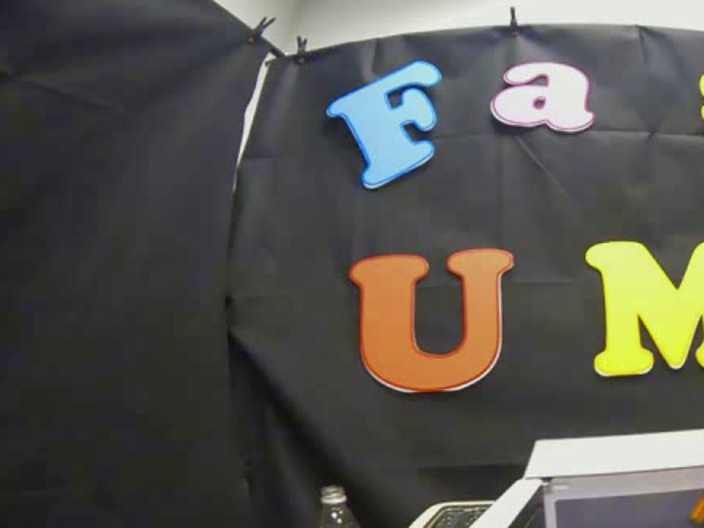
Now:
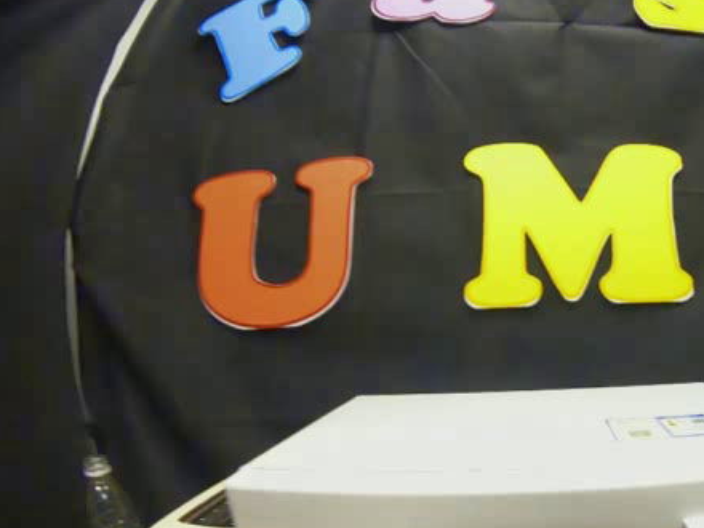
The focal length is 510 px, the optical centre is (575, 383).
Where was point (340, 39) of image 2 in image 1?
[466, 138]
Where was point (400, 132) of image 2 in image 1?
[531, 228]
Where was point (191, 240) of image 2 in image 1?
[351, 312]
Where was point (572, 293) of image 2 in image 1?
[675, 362]
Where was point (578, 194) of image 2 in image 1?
[674, 283]
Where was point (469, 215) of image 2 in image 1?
[593, 301]
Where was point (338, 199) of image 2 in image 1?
[486, 285]
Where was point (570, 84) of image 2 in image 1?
[660, 189]
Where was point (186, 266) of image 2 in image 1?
[347, 334]
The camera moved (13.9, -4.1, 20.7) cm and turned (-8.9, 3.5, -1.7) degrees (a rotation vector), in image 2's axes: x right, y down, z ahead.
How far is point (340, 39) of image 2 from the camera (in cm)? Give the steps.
Match in image 1: (466, 138)
Lens distortion: too large to triangulate
Estimated depth ≈ 61.4 cm
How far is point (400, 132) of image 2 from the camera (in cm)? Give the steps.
Match in image 1: (531, 228)
Lens distortion: too large to triangulate
Estimated depth ≈ 65.9 cm
